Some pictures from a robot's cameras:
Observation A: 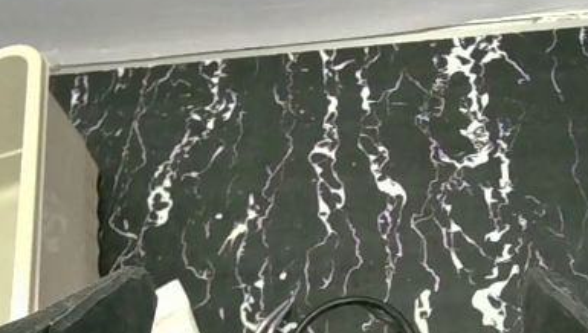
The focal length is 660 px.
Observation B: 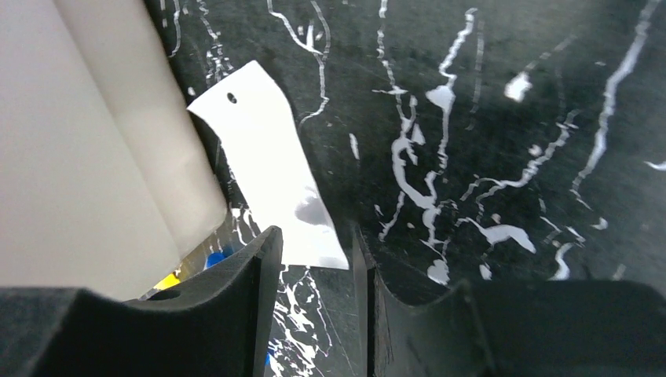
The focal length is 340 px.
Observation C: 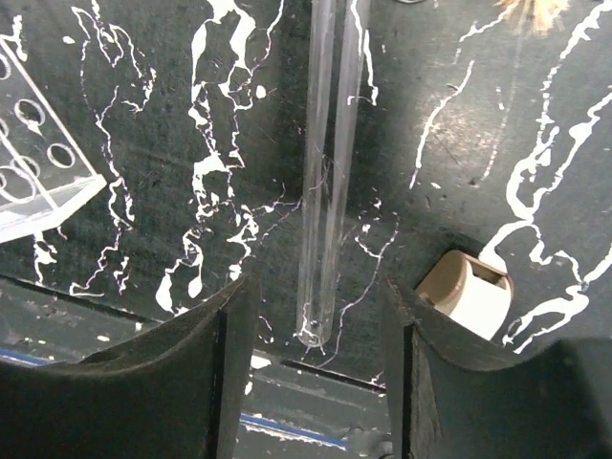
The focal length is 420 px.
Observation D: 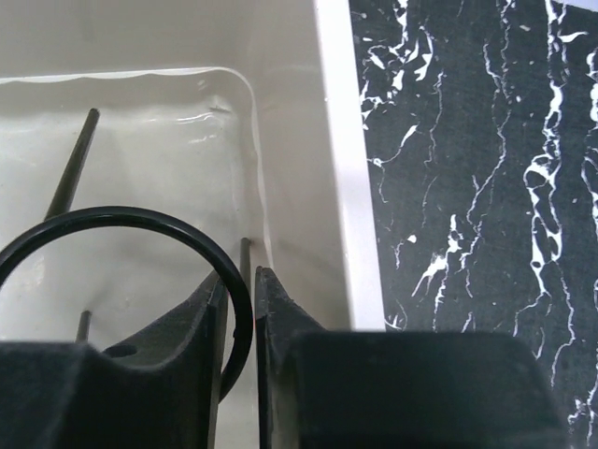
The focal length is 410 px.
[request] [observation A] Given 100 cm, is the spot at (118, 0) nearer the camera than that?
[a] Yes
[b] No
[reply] a
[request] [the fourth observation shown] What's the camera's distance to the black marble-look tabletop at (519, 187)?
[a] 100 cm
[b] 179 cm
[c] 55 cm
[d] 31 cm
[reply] d
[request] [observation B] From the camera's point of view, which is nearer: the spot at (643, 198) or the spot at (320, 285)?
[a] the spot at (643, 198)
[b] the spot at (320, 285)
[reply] a
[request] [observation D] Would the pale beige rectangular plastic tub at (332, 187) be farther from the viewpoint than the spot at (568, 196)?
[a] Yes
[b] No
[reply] b
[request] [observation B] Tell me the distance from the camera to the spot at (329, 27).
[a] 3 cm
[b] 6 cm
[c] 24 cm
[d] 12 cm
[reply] d
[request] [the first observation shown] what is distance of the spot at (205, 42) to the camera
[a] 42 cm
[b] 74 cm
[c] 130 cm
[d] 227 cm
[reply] b
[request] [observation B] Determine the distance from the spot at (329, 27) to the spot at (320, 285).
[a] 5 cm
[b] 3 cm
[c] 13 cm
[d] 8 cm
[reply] c
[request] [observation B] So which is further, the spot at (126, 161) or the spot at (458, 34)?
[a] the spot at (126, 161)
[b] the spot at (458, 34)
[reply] a
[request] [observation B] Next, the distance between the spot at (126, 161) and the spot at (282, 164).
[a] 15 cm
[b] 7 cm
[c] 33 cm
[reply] b
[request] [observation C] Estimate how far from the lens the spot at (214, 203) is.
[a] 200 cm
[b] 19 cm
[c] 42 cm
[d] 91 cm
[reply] b
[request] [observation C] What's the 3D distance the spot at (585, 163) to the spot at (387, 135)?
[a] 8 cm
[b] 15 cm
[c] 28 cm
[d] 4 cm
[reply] a
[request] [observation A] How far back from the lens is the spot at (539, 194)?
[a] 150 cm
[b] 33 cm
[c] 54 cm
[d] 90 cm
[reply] c
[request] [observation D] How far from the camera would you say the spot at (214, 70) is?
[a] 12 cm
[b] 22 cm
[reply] b
